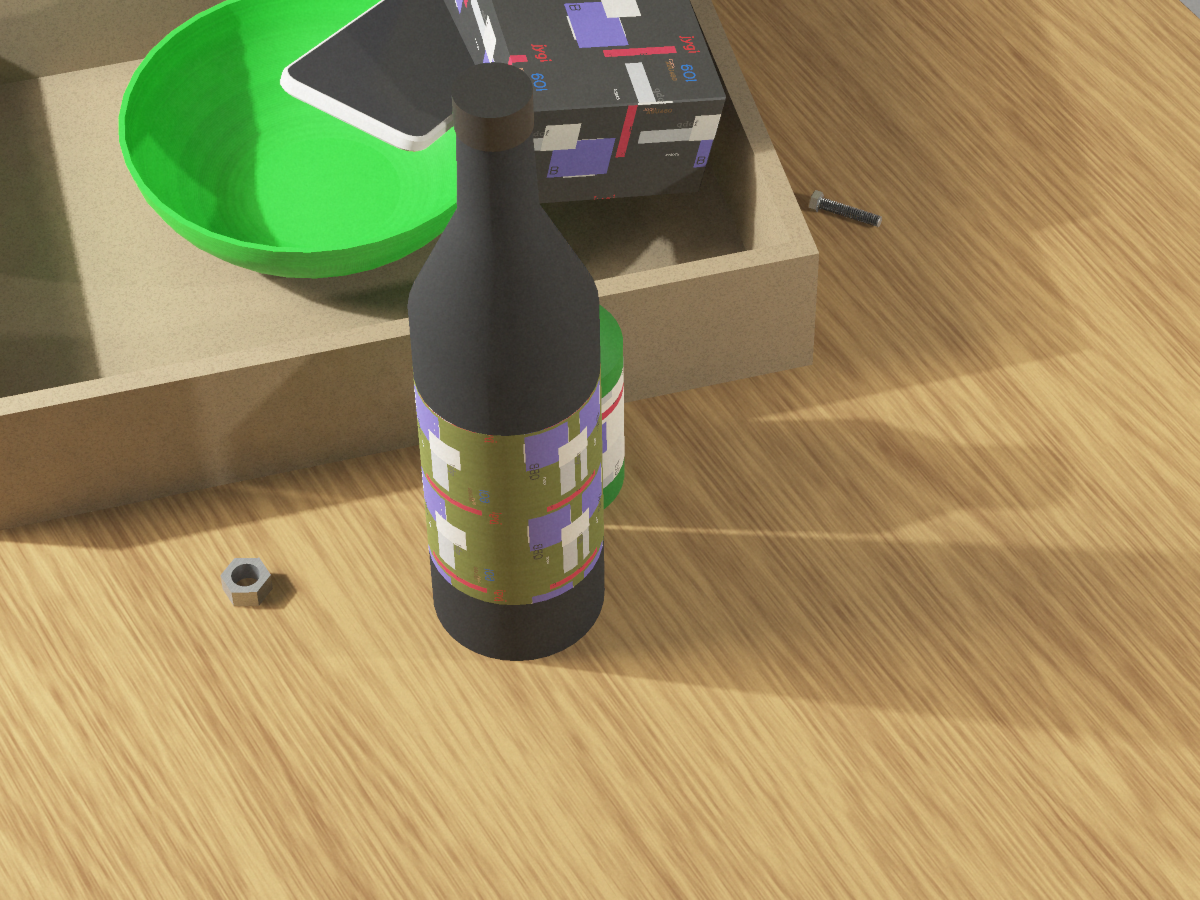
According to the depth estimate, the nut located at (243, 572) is 1.4 m from the camera.
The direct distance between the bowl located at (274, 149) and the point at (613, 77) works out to 0.2 m.
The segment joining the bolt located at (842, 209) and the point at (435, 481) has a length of 0.3 m.
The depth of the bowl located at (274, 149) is 1.5 m.
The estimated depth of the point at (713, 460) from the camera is 1.4 m.
